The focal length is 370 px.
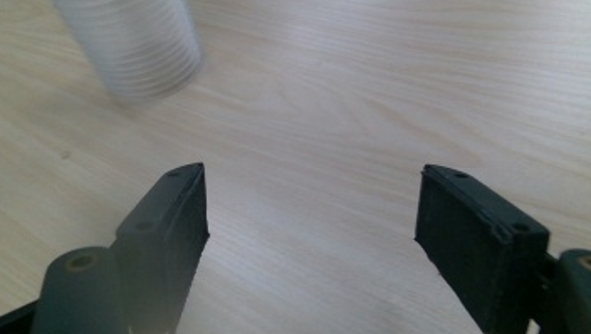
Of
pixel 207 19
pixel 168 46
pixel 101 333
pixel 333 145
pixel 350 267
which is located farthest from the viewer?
pixel 207 19

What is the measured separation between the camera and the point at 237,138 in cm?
20.0

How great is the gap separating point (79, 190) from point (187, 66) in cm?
9.8

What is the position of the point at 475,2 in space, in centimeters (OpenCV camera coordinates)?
(12.4, -11.4, 25.6)

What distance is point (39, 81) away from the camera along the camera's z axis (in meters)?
0.25

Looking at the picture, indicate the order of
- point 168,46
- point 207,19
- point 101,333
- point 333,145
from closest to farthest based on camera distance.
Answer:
point 101,333, point 333,145, point 168,46, point 207,19

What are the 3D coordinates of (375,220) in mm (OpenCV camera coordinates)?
(35, 24, 162)

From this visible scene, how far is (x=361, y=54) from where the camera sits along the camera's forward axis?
23.3cm

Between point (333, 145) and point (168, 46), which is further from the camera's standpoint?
point (168, 46)

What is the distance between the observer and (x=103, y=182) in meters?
0.19

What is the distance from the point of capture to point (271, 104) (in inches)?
8.39

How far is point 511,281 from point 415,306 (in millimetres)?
74

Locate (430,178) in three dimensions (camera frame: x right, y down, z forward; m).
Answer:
(0.035, 0.003, 0.097)

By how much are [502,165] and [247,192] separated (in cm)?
12.1

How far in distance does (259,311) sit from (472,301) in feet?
0.28

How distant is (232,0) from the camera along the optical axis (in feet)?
0.96

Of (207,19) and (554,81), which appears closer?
(554,81)

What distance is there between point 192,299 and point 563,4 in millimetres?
288

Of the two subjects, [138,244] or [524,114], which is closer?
[138,244]

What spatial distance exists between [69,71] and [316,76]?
0.18 m

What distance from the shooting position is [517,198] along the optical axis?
16.2 cm

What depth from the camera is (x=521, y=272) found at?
0.233 feet

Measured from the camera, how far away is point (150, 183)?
0.19 metres
